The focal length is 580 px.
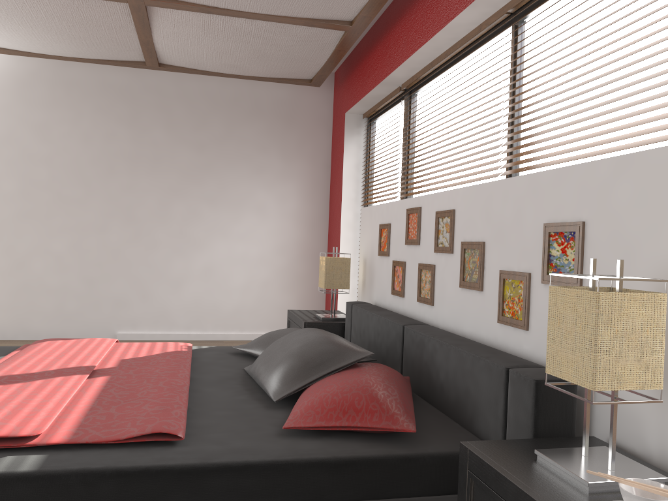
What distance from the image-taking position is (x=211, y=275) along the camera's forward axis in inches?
211

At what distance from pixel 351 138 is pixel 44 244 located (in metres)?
2.84

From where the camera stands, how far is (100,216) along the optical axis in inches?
202

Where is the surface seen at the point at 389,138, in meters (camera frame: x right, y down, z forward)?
(0.44, -0.90, 4.66)

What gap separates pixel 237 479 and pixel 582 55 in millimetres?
2021

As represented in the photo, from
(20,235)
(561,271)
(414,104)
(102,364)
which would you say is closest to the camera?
(561,271)

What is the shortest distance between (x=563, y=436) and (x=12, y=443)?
5.07 feet

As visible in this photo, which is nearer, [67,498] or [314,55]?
[67,498]

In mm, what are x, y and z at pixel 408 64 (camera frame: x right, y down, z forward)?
(475, -1191, 3713)

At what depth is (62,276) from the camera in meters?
5.08

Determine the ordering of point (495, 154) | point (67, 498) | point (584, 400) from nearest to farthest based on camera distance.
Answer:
1. point (584, 400)
2. point (67, 498)
3. point (495, 154)

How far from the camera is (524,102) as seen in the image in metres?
2.72

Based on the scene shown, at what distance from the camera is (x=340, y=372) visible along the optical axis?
218 cm

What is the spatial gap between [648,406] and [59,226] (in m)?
4.85

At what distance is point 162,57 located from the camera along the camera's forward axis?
463 cm

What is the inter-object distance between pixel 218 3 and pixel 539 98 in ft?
6.68

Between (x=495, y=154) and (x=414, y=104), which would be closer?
(x=495, y=154)

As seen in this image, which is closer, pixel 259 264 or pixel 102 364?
pixel 102 364

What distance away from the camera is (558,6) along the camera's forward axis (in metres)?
2.48

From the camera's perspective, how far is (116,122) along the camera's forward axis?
5.16 metres

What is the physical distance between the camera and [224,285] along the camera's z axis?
5.40m

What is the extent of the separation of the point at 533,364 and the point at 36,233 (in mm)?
4566

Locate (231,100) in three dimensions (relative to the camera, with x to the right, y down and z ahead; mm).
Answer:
(-957, -1394, 5386)
